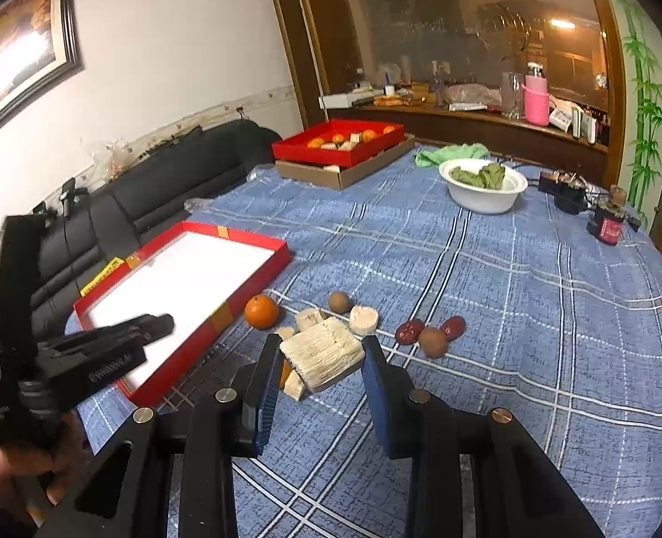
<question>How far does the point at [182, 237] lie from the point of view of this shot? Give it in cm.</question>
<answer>47 centimeters</answer>
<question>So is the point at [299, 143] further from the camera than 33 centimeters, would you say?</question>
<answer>yes</answer>
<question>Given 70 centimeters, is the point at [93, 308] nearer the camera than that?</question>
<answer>yes</answer>
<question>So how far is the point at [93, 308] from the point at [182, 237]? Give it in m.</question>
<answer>0.21 meters</answer>
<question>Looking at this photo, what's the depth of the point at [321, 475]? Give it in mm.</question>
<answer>155 millimeters</answer>
